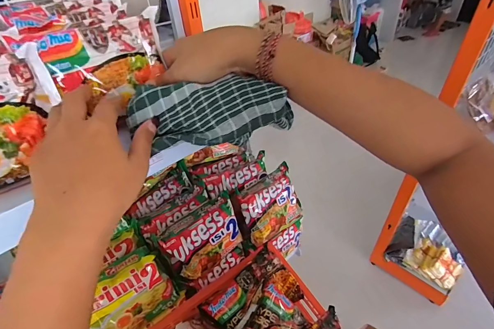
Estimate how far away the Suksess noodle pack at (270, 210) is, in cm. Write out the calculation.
Opposite edges: (239, 227), (295, 190)
Real span ≈ 13.1 cm
Apparent span = sqrt((295 - 239)^2 + (227 - 190)^2) = 67 px
Focal length ≈ 290 px
Depth = focal length * real span / apparent span = 290 * 13.1 / 67 = 56.7 cm
